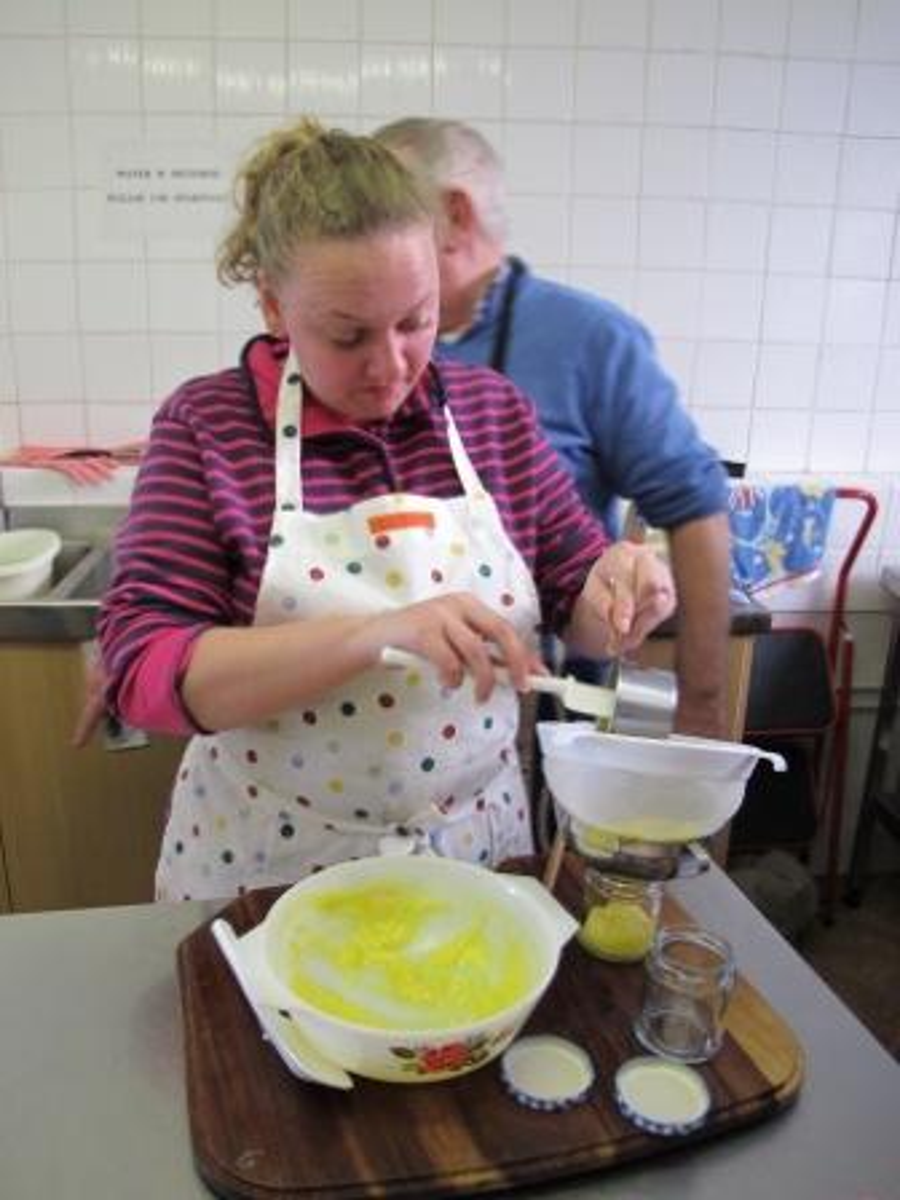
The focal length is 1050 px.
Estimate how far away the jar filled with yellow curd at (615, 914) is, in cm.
82.3
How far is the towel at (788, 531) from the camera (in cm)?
221.9
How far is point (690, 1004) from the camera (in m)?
0.73
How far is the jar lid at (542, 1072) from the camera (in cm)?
69.0
